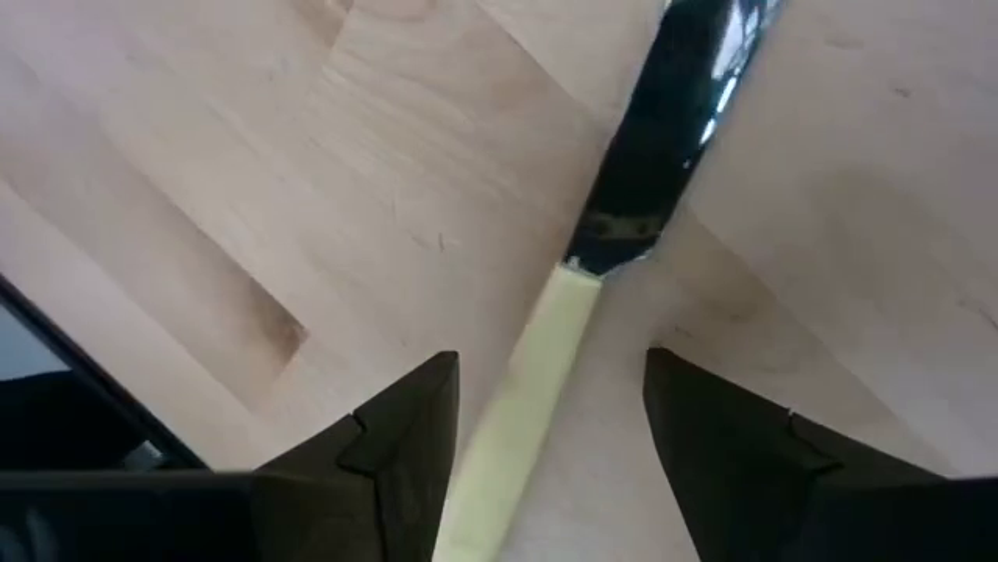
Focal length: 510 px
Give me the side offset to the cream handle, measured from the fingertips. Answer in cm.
Left 1 cm.
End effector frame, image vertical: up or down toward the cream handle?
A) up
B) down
B
